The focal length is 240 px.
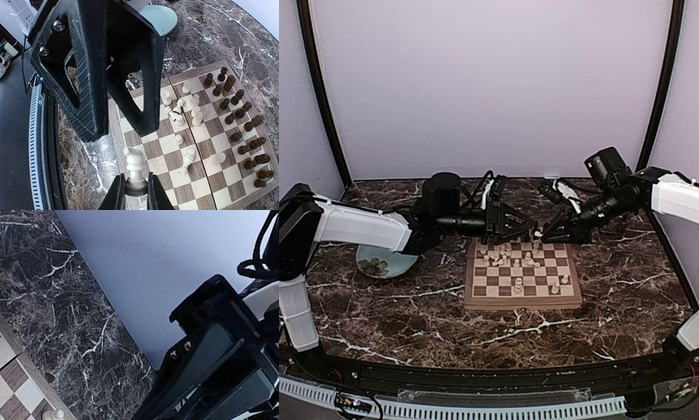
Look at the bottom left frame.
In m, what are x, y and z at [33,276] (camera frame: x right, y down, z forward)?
(-0.179, -0.066, 0.375)

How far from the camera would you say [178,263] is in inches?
22.75

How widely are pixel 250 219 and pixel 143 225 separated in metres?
0.261

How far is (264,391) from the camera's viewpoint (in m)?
0.123

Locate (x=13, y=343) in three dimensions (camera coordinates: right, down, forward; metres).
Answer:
(-0.151, 0.030, 0.257)

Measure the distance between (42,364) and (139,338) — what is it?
37.6cm

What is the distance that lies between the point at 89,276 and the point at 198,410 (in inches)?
18.47

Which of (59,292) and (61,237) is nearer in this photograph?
(59,292)

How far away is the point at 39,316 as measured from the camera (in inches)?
13.88

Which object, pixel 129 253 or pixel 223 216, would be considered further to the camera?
pixel 129 253

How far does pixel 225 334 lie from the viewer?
13.0 cm

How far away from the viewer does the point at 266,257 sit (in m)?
0.174

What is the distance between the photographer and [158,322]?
638mm

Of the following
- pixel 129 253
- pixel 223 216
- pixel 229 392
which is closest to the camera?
pixel 229 392

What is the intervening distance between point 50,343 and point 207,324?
0.280m

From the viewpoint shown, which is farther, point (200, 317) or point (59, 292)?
point (59, 292)

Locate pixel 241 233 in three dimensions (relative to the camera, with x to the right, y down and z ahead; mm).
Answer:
(241, -203, 518)

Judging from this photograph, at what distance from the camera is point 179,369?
12.5 cm

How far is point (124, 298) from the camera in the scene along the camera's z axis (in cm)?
63.5

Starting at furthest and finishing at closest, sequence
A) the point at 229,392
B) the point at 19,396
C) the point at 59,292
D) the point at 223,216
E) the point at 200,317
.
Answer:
1. the point at 223,216
2. the point at 59,292
3. the point at 19,396
4. the point at 200,317
5. the point at 229,392

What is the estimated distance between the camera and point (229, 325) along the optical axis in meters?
0.133

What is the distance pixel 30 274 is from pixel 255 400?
1.228 feet

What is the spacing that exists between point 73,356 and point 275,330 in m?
0.334
